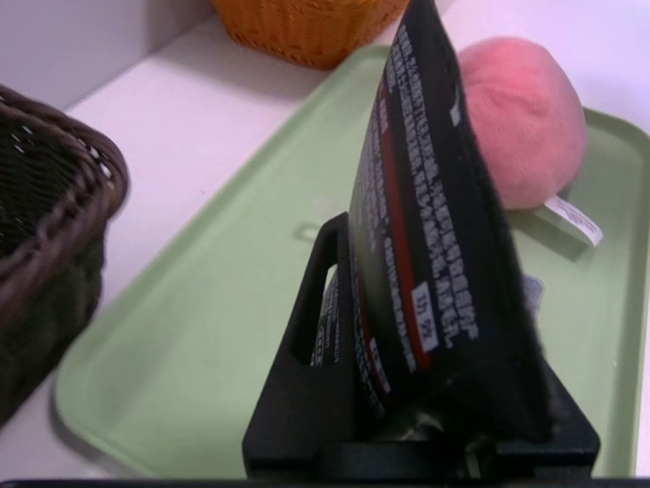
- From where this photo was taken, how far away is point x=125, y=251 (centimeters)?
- 28.0 centimeters
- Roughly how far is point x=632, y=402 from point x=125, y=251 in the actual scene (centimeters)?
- 30.2 centimeters
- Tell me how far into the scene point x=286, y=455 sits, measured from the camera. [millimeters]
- 68 millimeters
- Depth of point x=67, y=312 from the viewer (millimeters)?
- 205 millimeters
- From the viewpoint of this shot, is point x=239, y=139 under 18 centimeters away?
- No
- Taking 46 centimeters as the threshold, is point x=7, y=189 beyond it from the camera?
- No
